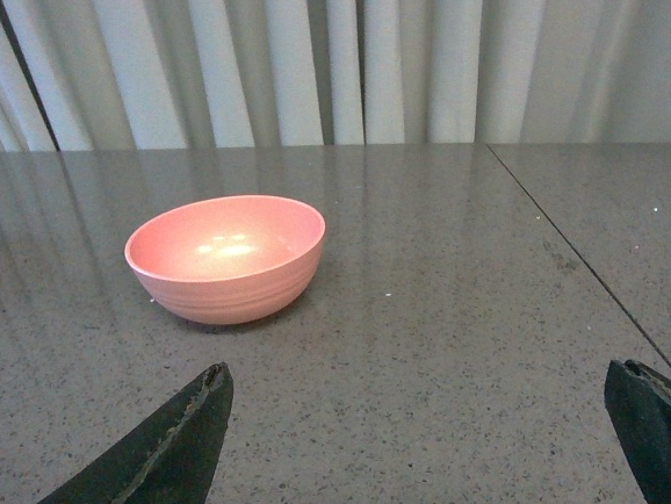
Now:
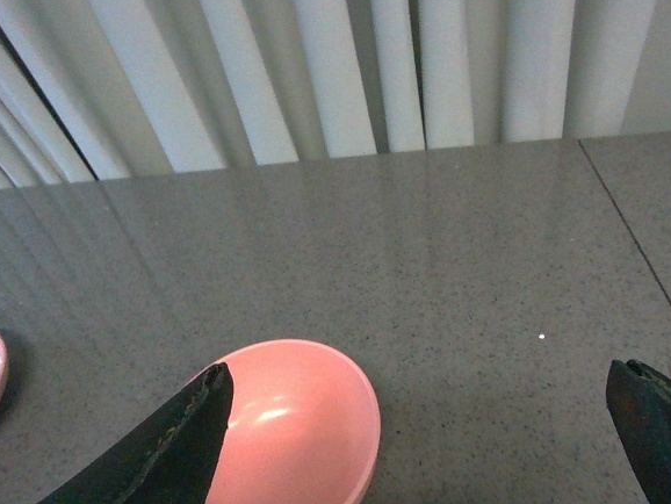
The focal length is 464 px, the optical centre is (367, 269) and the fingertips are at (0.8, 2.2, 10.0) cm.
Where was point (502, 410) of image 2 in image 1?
[419, 264]
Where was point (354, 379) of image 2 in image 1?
[306, 211]
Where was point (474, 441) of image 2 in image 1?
[397, 279]
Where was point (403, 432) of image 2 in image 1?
[340, 275]
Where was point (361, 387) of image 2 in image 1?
[311, 215]
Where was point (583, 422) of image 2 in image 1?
[480, 269]
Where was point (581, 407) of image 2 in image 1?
[479, 262]
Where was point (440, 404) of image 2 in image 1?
[371, 262]
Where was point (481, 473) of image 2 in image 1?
[402, 292]
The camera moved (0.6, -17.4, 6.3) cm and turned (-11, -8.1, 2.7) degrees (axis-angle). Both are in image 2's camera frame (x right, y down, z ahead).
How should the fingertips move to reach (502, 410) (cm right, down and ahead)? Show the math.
Same point in image 1: (419, 264)
Lens distortion: small
Without the rotation = (419, 264) rotated by (11, 8.1, -2.7) degrees = (487, 168)
Shift in y = 168 - 410 = -242 px
Pixels from centre = 168 - 269 = -101 px
Depth = (focal length · move down - pixels from centre · move ahead) / shift = (464 · (-17.4) - (-101) · 6.3) / (-242) = (-8073.6 - (-636.3)) / (-242) = -7437.3 / (-242) = 30.7 cm
Right of the camera = (x - centre x) · depth / focal length = (502 - 367) · 30.7 / 464 = 8.9 cm
Down from the camera = (y - centre y) · depth / focal length = (410 - 269) · 30.7 / 464 = 9.3 cm
From the fingertips = (right, down, depth) - fingertips = (8.9, 9.3, 30.7) - (0.8, 2.2, 10.0) = (8.1, 7.1, 20.7) cm
Between the fingers? no
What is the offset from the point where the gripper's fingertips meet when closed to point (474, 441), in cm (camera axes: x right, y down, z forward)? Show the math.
Same point in image 1: (397, 279)
Lens distortion: small
Without the rotation = (397, 279) rotated by (11, 8.1, -2.7) degrees = (463, 185)
Shift in y = 185 - 441 = -256 px
Pixels from centre = 185 - 269 = -84 px
Depth = (focal length · move down - pixels from centre · move ahead) / shift = (464 · (-17.4) - (-84) · 6.3) / (-256) = (-8073.6 - (-529.2)) / (-256) = -7544.4 / (-256) = 29.5 cm
Right of the camera ≈ 6.8 cm
Down from the camera ≈ 11.1 cm
From the fingertips = (right, down, depth) - fingertips = (6.8, 11.1, 29.5) - (0.8, 2.2, 10.0) = (6.0, 8.9, 19.5) cm
Between the fingers? no
